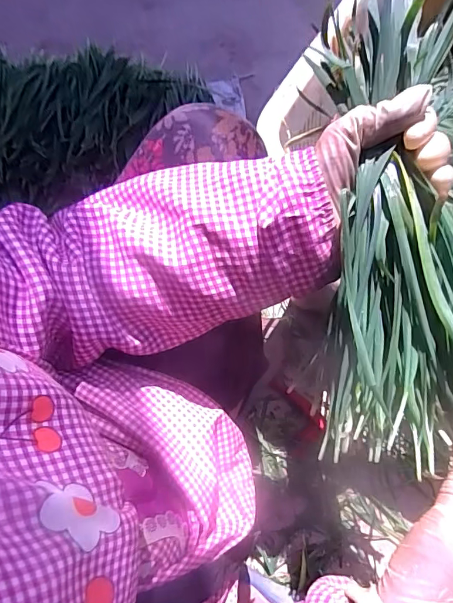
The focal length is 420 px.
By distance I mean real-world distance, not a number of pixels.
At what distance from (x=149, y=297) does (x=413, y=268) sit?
0.187m

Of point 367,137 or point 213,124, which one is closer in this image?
point 367,137

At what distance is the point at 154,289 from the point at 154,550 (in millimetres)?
190

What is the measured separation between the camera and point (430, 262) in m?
0.262

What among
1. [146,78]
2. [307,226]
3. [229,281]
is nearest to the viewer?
[307,226]

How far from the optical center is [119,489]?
0.256m

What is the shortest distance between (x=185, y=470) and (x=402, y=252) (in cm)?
23.1

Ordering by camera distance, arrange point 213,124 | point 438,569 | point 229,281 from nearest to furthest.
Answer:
point 438,569
point 229,281
point 213,124

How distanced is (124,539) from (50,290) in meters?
0.170

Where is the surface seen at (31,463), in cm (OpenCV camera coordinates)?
(-10.2, 8.8, 22.1)

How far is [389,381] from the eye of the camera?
275 millimetres

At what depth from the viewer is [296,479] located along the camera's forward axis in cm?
62.2

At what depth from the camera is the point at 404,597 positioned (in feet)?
0.671

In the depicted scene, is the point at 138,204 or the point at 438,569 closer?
the point at 438,569

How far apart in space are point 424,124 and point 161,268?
0.197 metres

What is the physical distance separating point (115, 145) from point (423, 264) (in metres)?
0.631

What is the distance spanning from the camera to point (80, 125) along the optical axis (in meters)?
0.779

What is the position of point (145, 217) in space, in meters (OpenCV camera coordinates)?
(-0.058, -0.059, 0.333)

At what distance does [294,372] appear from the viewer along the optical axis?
685mm

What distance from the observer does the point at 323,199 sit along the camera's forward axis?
0.930 ft

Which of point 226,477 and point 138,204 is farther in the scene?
point 226,477

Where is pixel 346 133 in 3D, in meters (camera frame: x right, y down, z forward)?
(0.080, -0.105, 0.282)

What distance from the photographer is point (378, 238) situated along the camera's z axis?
0.907 ft
